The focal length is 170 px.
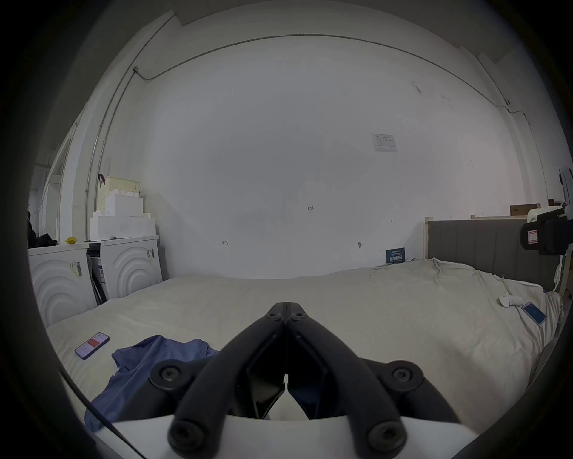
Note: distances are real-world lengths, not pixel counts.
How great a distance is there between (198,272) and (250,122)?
4.234 ft

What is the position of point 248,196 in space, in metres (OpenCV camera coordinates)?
(-0.277, -0.240, 1.192)

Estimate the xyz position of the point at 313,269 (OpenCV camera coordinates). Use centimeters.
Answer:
(18.9, 28.3, 117.3)

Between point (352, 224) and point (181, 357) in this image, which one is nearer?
point (181, 357)

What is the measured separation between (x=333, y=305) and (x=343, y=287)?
20.8 cm

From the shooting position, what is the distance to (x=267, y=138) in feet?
3.84

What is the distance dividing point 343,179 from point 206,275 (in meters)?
1.26

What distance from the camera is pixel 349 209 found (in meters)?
1.15

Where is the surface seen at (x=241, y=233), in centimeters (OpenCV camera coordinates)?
(-33.2, 2.6, 120.2)

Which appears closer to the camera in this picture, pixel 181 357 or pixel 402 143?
pixel 181 357

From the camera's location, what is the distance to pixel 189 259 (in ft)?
4.06

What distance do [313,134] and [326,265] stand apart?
38.86 inches

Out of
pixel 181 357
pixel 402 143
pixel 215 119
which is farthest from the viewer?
pixel 215 119

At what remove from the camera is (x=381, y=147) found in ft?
3.67

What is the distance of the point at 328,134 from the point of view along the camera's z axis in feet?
3.74

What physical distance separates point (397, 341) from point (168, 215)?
1677 mm

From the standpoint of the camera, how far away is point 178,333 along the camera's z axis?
1.407 ft

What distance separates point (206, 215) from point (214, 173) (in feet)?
1.12

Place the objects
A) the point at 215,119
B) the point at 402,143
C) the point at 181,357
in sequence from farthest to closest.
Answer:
the point at 215,119 → the point at 402,143 → the point at 181,357

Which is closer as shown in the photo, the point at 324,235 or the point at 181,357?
the point at 181,357

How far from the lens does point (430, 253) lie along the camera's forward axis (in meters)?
0.98

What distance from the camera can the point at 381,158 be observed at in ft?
3.68

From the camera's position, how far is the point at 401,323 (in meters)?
0.42
